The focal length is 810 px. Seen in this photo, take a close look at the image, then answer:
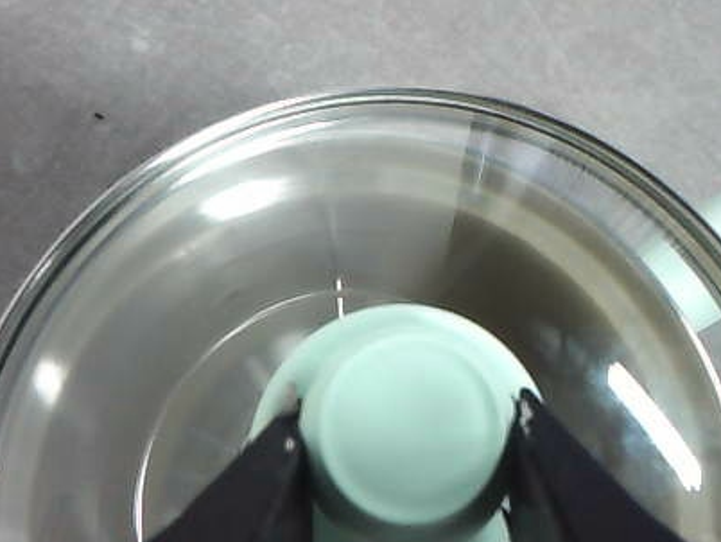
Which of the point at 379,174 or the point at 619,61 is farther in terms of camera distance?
the point at 619,61

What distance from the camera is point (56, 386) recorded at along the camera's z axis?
16.3 cm

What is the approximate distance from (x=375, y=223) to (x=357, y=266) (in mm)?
11

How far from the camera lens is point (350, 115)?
0.572 feet

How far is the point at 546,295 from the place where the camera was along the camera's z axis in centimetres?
17.4

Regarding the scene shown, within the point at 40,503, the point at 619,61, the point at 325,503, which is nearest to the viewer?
the point at 325,503

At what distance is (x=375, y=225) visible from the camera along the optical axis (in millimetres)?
183

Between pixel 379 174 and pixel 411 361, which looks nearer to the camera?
pixel 411 361

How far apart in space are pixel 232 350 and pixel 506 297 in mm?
62

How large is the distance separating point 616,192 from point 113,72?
25.4cm

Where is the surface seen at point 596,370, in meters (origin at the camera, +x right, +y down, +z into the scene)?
(0.049, 0.021, 0.169)

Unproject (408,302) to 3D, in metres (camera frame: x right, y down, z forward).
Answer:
(0.011, 0.007, 0.187)

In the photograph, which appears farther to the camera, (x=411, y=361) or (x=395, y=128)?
(x=395, y=128)

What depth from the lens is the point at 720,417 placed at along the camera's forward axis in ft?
0.524

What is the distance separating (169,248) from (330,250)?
35mm

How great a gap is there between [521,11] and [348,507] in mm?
318

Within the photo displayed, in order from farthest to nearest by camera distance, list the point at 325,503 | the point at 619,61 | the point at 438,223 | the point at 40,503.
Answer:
1. the point at 619,61
2. the point at 438,223
3. the point at 40,503
4. the point at 325,503

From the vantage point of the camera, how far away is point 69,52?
357mm

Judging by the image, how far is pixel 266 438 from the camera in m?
0.107

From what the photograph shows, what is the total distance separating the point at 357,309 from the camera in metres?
0.191

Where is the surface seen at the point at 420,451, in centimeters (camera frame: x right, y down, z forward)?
(0.8, 2.3, 10.7)

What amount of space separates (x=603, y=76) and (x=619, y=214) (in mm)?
217

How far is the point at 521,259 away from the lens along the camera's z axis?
0.579 feet
